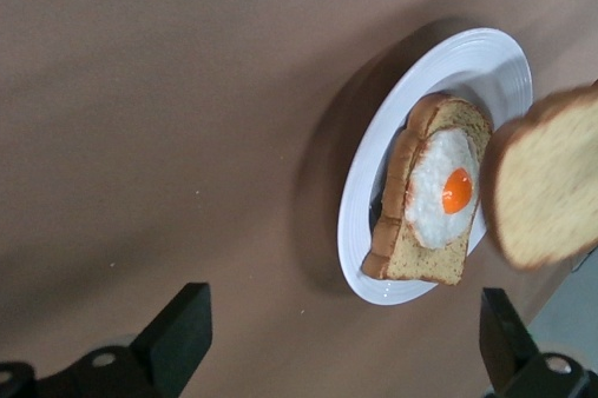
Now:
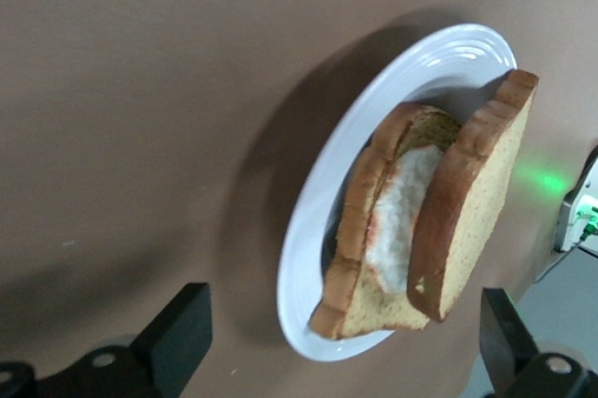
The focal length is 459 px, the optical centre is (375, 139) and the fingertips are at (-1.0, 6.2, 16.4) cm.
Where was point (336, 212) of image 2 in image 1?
[380, 182]
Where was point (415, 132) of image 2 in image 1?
[442, 116]
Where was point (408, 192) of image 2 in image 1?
[437, 164]
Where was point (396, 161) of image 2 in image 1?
[427, 140]
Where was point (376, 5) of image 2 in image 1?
[406, 17]
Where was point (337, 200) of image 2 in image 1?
[380, 173]
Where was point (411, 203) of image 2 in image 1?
[439, 173]
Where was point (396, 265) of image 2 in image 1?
[430, 224]
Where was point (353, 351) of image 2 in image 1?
[399, 299]
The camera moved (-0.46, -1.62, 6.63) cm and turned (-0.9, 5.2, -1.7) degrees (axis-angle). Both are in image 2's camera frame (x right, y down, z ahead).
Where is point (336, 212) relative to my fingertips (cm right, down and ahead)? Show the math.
Match in image 1: (380, 182)
Lens distortion: small
Corrected for the turn = (380, 182) rotated by (0.9, -5.2, 1.7) degrees = (337, 174)
Disparity in y = 174 - 212 = -38 px
Pixels from centre = 174 - 139 = 35 px
Depth = (focal length * move down - pixels from centre * move ahead) / disparity = (459 * (-1.62) - 35 * 6.63) / (-38) = (-743.58 - 232.05) / (-38) = -975.63 / (-38) = 25.7 cm
Right of the camera = (x - centre x) * depth / focal length = (336 - 375) * 25.7 / 459 = -2.2 cm
Down from the camera = (y - centre y) * depth / focal length = (212 - 139) * 25.7 / 459 = 4.1 cm
Offset = (right, down, depth) - fingertips = (-2.2, 4.1, 25.7) - (-1.0, 6.2, 16.4) = (-1.2, -2.1, 9.3) cm
Between the fingers? no
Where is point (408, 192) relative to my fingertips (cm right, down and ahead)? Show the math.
Match in image 1: (437, 164)
Lens distortion: small
Corrected for the turn = (437, 164) rotated by (0.9, -5.2, 1.7) degrees = (394, 158)
Disparity in y = 158 - 192 = -34 px
Pixels from centre = 158 - 139 = 19 px
Depth = (focal length * move down - pixels from centre * move ahead) / disparity = (459 * (-1.62) - 19 * 6.63) / (-34) = (-743.58 - 125.97) / (-34) = -869.55 / (-34) = 25.6 cm
Right of the camera = (x - centre x) * depth / focal length = (408 - 375) * 25.6 / 459 = 1.8 cm
Down from the camera = (y - centre y) * depth / focal length = (192 - 139) * 25.6 / 459 = 3.0 cm
Offset = (right, down, depth) - fingertips = (1.8, 3.0, 25.6) - (-1.0, 6.2, 16.4) = (2.8, -3.2, 9.2) cm
Between the fingers? no
